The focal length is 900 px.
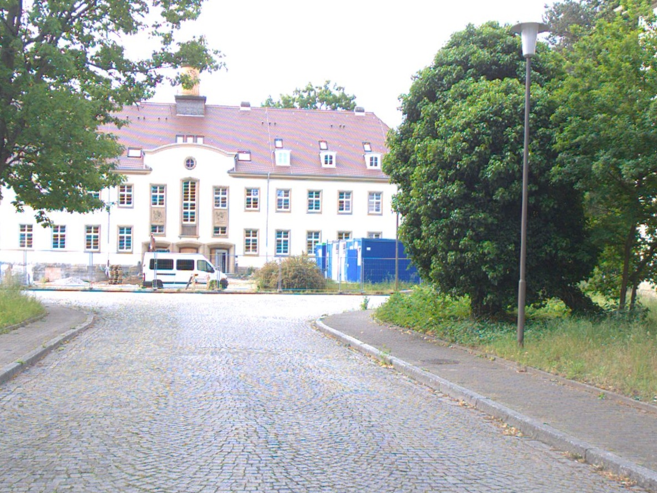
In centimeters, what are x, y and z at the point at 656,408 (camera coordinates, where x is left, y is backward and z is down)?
(-373, -1025, 175)

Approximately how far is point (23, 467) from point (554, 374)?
8.37 m

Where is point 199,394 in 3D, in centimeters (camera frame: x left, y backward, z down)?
(159, -1095, 173)

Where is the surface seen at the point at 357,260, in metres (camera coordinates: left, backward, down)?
(-1.83, -56.26, 0.82)

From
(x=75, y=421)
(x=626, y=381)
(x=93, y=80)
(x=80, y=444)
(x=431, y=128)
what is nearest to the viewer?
(x=80, y=444)

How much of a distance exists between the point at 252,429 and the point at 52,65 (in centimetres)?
1822

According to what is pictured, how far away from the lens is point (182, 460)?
721 cm

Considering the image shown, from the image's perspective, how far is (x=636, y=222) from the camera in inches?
838

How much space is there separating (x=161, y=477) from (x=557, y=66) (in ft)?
51.8

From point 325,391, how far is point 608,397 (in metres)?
3.57

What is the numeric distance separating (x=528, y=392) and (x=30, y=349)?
9355mm

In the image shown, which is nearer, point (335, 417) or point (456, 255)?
point (335, 417)

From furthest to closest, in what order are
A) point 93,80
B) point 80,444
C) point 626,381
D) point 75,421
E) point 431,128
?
1. point 93,80
2. point 431,128
3. point 626,381
4. point 75,421
5. point 80,444

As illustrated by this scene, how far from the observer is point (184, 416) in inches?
366

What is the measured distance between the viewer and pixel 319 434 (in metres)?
8.37

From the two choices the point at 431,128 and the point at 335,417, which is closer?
the point at 335,417

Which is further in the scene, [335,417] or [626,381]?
[626,381]

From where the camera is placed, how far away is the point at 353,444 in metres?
8.06

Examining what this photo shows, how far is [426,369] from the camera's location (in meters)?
14.4

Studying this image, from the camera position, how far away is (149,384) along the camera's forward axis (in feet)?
39.6

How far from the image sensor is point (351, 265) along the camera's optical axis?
56.7 metres

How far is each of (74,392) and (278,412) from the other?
331cm

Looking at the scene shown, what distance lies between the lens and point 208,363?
1443 cm
